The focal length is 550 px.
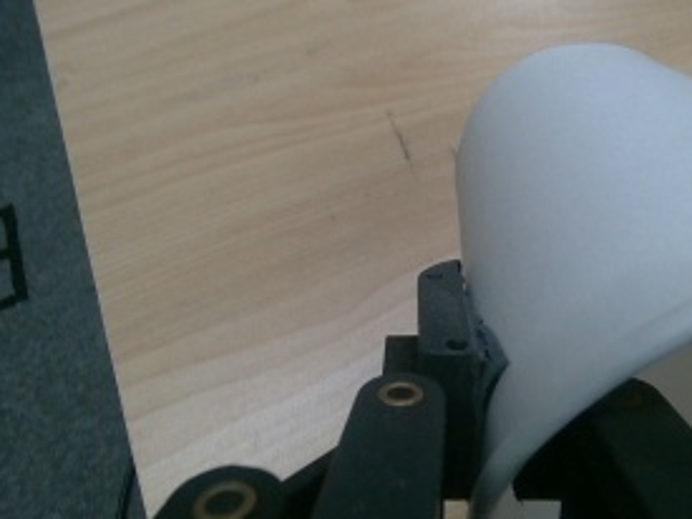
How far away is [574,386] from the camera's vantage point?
0.208ft

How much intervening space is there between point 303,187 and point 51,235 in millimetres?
919

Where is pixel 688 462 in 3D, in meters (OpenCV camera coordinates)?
(0.038, 0.022, 0.055)

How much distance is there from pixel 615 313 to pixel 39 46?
1403mm

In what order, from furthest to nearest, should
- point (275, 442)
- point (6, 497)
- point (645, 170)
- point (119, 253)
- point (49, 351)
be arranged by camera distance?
1. point (49, 351)
2. point (6, 497)
3. point (119, 253)
4. point (275, 442)
5. point (645, 170)

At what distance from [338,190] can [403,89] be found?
6.5cm

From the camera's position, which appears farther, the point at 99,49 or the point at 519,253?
the point at 99,49

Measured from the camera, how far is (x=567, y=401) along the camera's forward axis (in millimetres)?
64

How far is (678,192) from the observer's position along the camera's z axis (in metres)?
0.07

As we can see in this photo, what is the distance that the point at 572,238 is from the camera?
7.8 cm

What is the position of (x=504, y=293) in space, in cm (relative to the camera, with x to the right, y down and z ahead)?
(2.6, 0.6, 8.8)

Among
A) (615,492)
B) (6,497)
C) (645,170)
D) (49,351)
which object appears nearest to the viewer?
(615,492)

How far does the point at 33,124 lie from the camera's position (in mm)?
1142

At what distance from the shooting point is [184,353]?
9.14 inches

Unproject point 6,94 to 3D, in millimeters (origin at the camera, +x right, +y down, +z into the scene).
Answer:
(-662, -324, 1182)

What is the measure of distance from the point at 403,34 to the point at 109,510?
80.9cm

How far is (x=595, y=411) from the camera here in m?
0.07

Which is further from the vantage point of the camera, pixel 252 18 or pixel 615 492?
pixel 252 18

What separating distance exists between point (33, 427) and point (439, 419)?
3.236ft

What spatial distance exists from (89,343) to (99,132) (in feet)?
2.43

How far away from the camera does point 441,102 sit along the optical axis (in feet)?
0.87

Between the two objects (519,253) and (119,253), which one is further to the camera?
(119,253)

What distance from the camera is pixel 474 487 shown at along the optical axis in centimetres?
7.5
